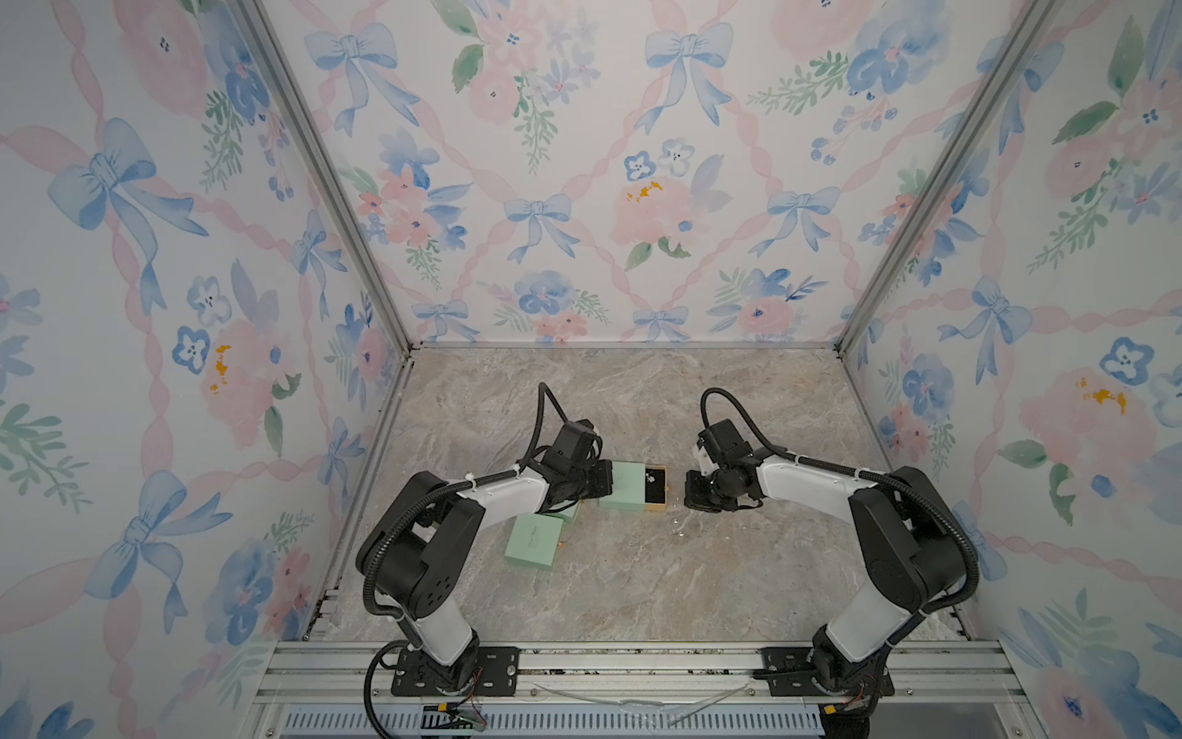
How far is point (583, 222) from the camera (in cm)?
100.2
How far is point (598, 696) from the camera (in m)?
0.74
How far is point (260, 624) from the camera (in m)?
0.74
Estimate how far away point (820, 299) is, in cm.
115.8
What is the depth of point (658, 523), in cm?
92.5
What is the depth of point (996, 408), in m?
0.80
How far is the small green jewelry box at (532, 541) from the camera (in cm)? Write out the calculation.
Edge pixels: (506, 541), (559, 541)
Actual span ≈ 9.9 cm
Span in pixels = 559 − 506 = 53 px
Focal length ≈ 460 px
Depth = focal length × actual span / span in pixels = 460 × 9.9 / 53 = 85.9 cm
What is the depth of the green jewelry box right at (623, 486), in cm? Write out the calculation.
Edge pixels: (621, 510), (625, 462)
Actual span ≈ 10.5 cm
Span in pixels = √((625 − 621)² + (510 − 462)²) = 48 px
Depth = focal length × actual span / span in pixels = 460 × 10.5 / 48 = 100.6 cm
